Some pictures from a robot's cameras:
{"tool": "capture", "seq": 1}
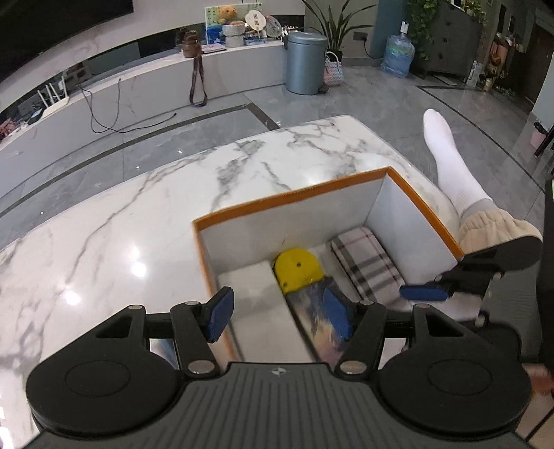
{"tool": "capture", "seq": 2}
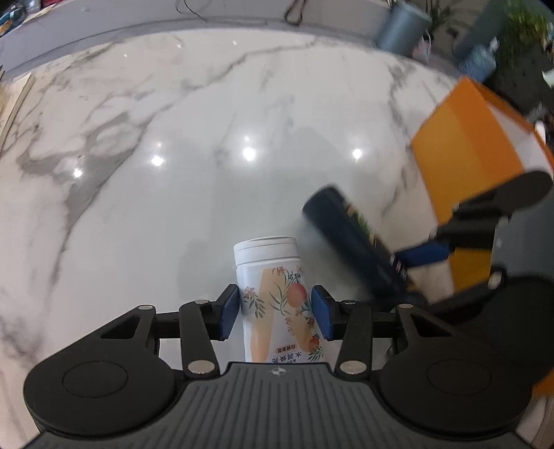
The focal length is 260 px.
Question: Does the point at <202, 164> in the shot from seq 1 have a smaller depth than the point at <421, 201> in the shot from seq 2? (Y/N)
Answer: N

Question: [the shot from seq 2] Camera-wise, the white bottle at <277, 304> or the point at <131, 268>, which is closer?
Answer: white bottle at <277, 304>

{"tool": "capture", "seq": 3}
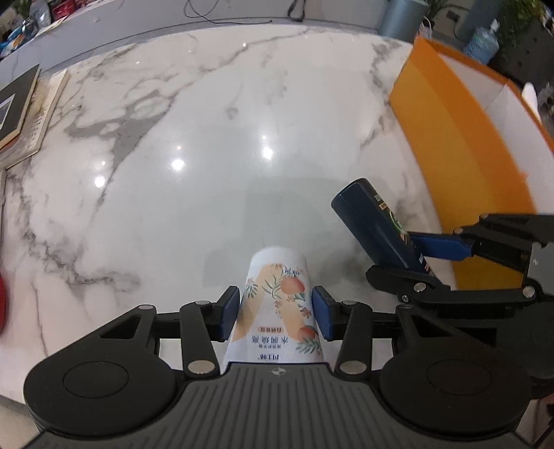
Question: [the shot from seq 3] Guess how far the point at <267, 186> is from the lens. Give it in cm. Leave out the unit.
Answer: 23.8

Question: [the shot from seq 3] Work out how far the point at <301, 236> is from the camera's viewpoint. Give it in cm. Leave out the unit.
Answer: 22.2

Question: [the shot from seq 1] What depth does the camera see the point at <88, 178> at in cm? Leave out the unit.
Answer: 102.4

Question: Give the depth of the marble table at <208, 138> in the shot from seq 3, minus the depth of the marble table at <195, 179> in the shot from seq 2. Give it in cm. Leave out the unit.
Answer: 5.6

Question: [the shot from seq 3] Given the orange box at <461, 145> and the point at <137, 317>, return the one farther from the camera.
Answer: orange box at <461, 145>

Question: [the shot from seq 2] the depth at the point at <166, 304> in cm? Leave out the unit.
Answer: 15.7

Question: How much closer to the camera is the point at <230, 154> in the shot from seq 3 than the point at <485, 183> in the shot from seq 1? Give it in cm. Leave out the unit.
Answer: 84.0

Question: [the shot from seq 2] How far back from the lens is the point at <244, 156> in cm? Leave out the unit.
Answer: 21.6

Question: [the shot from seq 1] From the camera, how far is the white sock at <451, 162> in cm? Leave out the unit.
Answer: 39.9

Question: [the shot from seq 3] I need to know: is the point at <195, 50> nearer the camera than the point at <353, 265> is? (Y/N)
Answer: N

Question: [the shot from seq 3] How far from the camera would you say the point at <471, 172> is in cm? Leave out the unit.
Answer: 18.7

